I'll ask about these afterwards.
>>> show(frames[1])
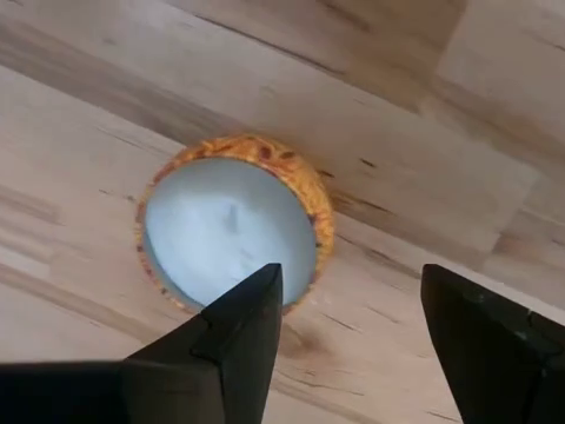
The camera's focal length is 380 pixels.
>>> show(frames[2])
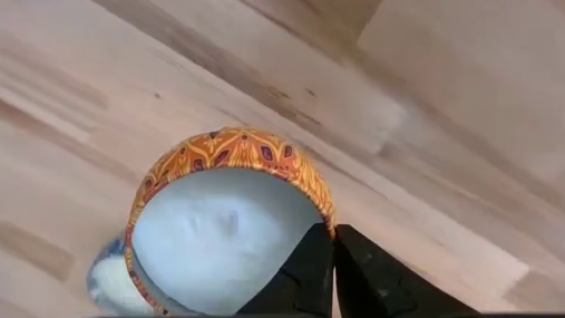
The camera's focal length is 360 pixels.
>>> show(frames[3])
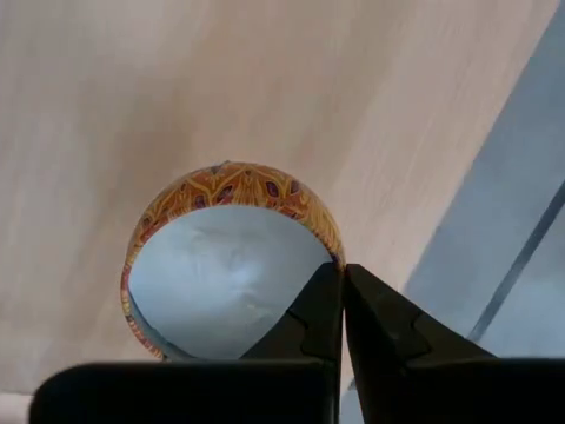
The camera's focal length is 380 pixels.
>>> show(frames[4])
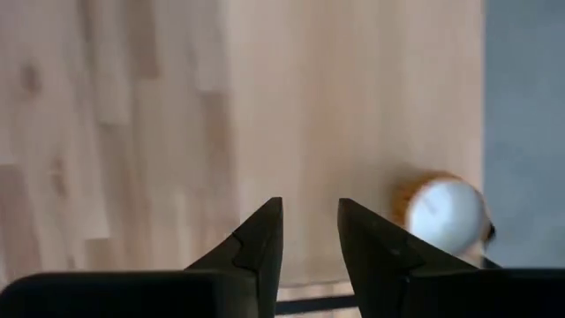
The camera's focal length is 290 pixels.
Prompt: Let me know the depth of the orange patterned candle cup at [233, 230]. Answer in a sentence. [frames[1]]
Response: Relative to the camera, the orange patterned candle cup at [233, 230] sits at a depth of 12.0 centimeters.

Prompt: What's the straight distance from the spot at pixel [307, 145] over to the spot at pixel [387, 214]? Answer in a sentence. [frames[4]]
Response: A string stretched from the spot at pixel [307, 145] to the spot at pixel [387, 214] would measure 8.4 centimeters.

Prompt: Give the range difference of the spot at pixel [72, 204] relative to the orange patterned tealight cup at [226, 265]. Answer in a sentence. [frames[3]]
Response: From the viewpoint, the spot at pixel [72, 204] is farther than the orange patterned tealight cup at [226, 265] by approximately 4.8 centimeters.

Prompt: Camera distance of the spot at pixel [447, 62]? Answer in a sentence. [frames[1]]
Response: The spot at pixel [447, 62] is at a depth of 12.0 centimeters.

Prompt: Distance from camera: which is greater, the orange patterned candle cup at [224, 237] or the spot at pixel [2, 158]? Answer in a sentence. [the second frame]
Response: Seen from the camera, of the orange patterned candle cup at [224, 237] and the spot at pixel [2, 158] the further one is the spot at pixel [2, 158].

